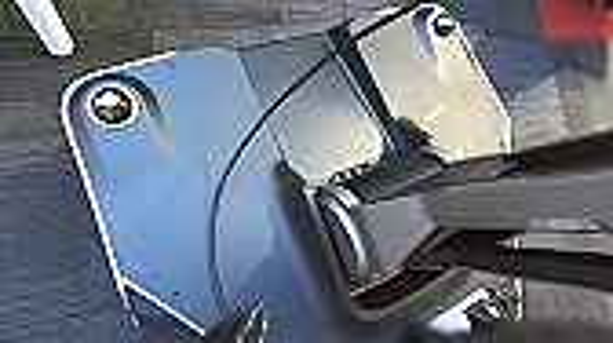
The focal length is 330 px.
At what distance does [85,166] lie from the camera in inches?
14.58

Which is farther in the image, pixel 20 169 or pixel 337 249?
pixel 20 169

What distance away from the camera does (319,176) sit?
479 mm

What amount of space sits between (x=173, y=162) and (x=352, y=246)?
0.236 m

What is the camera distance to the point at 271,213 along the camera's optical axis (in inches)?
16.68

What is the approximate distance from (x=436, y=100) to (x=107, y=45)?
2.054 feet

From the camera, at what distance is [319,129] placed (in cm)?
50.4

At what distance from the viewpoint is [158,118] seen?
405 mm

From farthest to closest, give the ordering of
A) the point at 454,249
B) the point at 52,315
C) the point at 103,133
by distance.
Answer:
the point at 52,315 → the point at 103,133 → the point at 454,249

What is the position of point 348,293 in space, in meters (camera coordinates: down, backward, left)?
(0.136, -0.394, -0.056)

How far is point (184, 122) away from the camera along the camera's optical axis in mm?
414

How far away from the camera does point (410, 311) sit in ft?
1.421

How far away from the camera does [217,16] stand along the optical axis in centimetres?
72.6

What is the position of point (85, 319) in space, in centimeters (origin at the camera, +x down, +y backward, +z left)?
(24.6, -57.5, 38.3)

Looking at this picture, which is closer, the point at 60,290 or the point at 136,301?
the point at 136,301

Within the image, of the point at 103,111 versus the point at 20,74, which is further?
the point at 20,74

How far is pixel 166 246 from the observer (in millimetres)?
380

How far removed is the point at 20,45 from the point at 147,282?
0.536m

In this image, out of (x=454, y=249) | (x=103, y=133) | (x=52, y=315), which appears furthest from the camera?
(x=52, y=315)

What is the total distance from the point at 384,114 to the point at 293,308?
0.323 meters

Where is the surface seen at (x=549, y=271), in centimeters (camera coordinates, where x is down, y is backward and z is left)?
(6.1, -21.6, -16.5)

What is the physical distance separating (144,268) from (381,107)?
0.407 metres

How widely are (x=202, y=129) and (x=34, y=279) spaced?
42.8 centimetres
